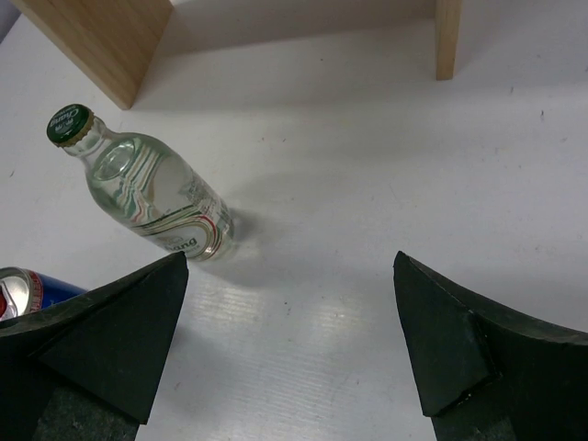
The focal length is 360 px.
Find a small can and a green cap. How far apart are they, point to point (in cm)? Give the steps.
Small can: pixel (29, 291), depth: about 20.3 cm
Green cap: pixel (70, 124), depth: about 19.8 cm
Gap in the image plane: about 9.7 cm
Depth gap = 20.3 - 19.8 = 0.5 cm
Straight-line distance = sqrt(gap in the image plane^2 + depth gap^2) = sqrt(9.7^2 + 0.5^2) = 9.7 cm
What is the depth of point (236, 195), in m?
0.36
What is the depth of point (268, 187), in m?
0.35
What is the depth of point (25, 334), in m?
0.07
